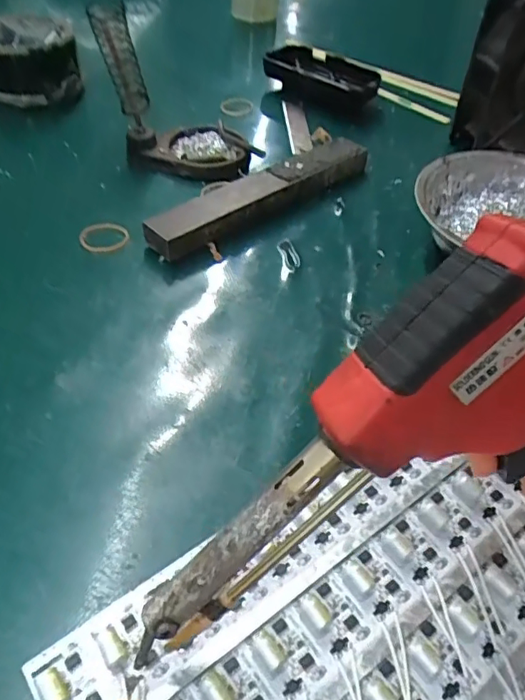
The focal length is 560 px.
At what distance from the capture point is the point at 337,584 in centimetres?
22.7

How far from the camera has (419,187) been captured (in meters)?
0.36

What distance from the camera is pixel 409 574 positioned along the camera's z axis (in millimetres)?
231

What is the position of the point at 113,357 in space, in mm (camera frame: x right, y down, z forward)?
(-81, 4, 305)

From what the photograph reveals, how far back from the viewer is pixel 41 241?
14.98 inches

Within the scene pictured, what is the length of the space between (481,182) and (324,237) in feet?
0.40

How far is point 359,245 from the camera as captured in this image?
15.10 inches

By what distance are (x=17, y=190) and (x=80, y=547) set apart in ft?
0.95

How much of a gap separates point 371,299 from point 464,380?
0.20m

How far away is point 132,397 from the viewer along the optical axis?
0.29 metres

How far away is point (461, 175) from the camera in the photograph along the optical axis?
39.1 cm

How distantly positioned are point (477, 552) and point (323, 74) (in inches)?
19.16

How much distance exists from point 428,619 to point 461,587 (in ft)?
0.07

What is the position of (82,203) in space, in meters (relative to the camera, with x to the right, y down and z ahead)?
(-0.131, -0.107, 0.409)

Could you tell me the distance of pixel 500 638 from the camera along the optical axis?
216mm

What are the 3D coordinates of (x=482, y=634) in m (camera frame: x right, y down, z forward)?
(0.085, 0.109, 0.216)

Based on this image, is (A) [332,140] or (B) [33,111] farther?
(B) [33,111]

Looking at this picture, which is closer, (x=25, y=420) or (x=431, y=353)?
(x=431, y=353)

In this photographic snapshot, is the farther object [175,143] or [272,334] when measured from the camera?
[175,143]

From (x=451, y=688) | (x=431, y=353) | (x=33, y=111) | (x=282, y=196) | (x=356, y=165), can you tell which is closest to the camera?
(x=431, y=353)

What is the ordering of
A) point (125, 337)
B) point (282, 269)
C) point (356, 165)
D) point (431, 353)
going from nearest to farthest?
1. point (431, 353)
2. point (125, 337)
3. point (282, 269)
4. point (356, 165)

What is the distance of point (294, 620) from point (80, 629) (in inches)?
3.21

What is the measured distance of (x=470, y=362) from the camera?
0.15 metres
